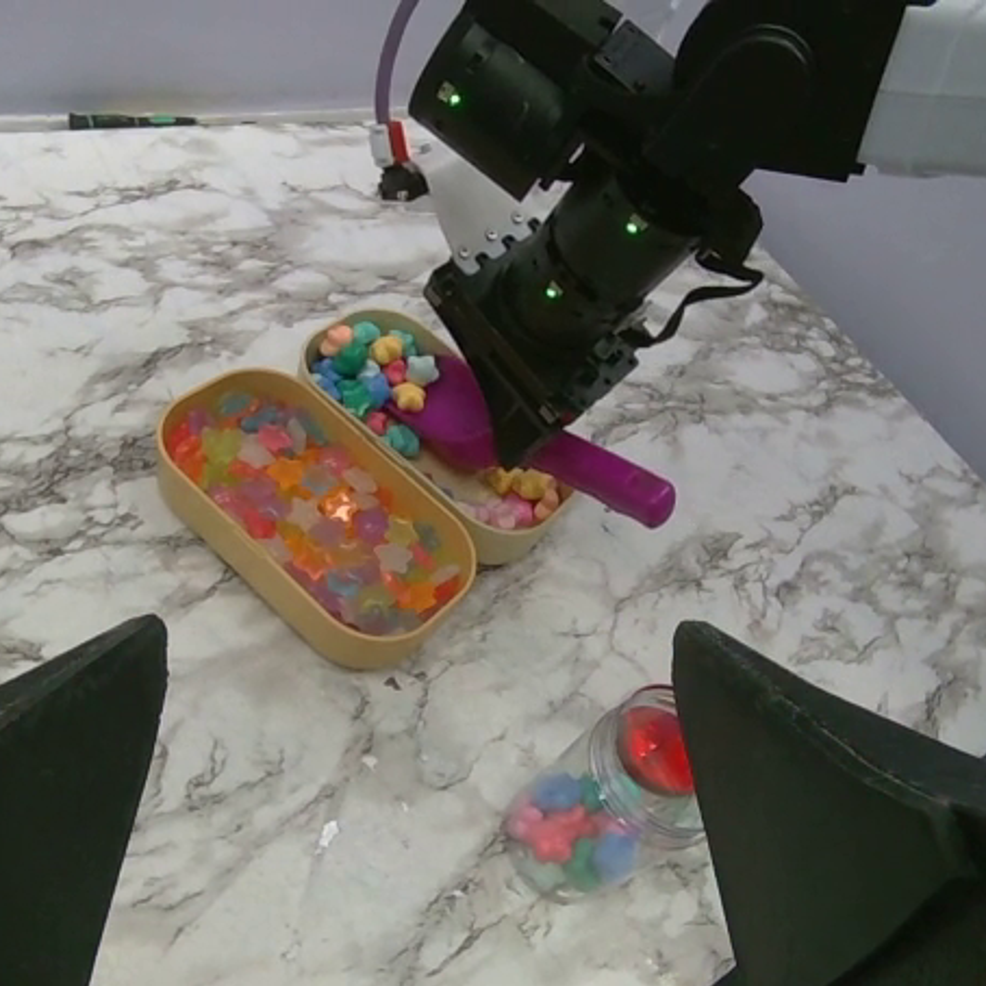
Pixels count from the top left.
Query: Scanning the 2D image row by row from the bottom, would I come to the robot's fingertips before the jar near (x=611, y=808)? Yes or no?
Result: No.
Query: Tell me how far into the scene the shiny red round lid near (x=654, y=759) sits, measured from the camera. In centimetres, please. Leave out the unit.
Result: 40
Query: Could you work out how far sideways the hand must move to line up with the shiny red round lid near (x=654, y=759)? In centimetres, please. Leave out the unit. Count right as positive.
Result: 10
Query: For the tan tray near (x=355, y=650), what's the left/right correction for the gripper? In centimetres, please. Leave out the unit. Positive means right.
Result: -4
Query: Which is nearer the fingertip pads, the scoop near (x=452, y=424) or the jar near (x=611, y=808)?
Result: jar
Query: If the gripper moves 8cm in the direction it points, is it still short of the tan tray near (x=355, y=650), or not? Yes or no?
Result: Yes.
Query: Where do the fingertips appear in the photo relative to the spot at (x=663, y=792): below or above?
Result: Above.
